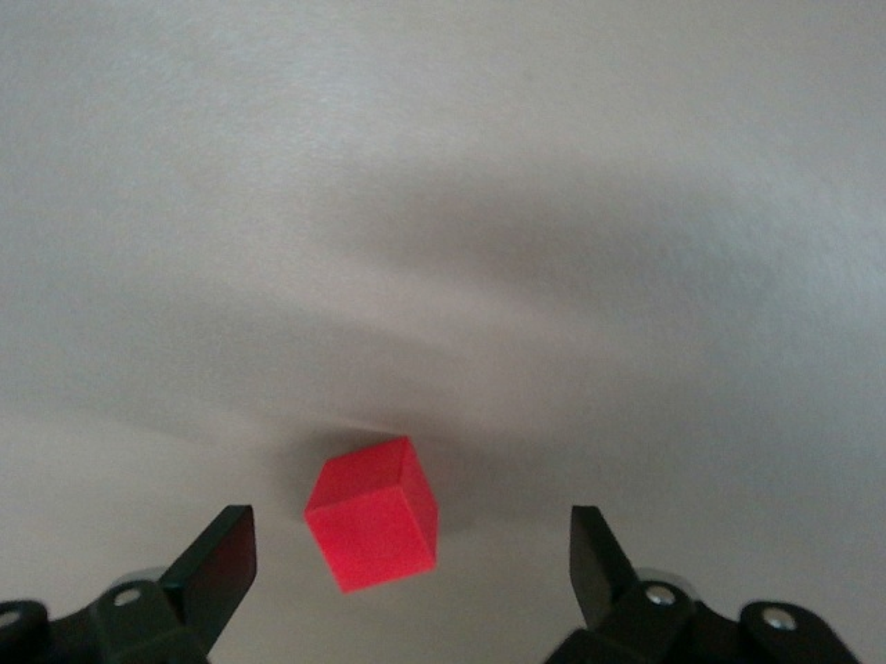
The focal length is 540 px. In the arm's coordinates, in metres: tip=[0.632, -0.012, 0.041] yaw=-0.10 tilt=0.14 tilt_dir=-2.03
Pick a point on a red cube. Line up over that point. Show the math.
Red cube: pixel (370, 512)
Going straight down, the gripper lands at: (413, 540)
Error right in the image ~ -0.011 m
Error up in the image ~ 0.015 m
Image right, in the arm's axes = (cos(yaw), sin(yaw)) = (cos(-0.10), sin(-0.10)) = (0.995, -0.100)
Image up, in the arm's axes = (-sin(yaw), cos(yaw)) = (0.100, 0.995)
Move = error right * image right + error up * image up = -0.011 * (0.995, -0.100) + 0.015 * (0.100, 0.995) = (-0.009, 0.016) m
Target = tip + move = (0.632, -0.012) + (-0.009, 0.016) = (0.623, 0.004) m
Distance to move = sqrt((-0.009)**2 + 0.016**2) = 0.018 m
Lined up to begin with (within 0.02 m)? 0.018 < 0.02, so yes
